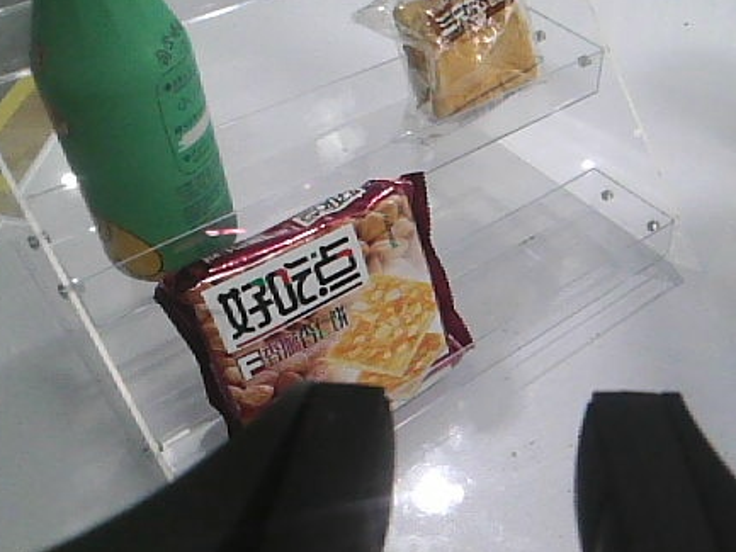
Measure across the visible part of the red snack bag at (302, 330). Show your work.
Real size ~ 13.6 cm
Edges: (204, 377), (439, 265)
Size in pixels = sqrt((439 - 204)**2 + (377 - 265)**2) = 260 px
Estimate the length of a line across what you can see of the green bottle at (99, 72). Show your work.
Real size ~ 6.3 cm
Edges: (43, 96), (187, 36)
Size in pixels = sqrt((187 - 43)**2 + (96 - 36)**2) = 156 px
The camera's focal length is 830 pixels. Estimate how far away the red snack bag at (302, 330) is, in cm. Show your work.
Depth = focal length * real size / size in pixels = 830 * 13.6 / 260 = 43.4 cm
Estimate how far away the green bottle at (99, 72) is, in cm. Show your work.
Depth = focal length * real size / size in pixels = 830 * 6.3 / 156 = 33.5 cm
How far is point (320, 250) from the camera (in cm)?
40.7
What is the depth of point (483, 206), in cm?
62.2
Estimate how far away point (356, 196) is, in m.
0.428
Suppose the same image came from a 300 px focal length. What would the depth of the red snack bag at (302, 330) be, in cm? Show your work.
Depth = focal length * real size / size in pixels = 300 * 13.6 / 260 = 15.7 cm
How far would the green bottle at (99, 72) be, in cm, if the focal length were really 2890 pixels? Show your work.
Depth = focal length * real size / size in pixels = 2890 * 6.3 / 156 = 116.7 cm
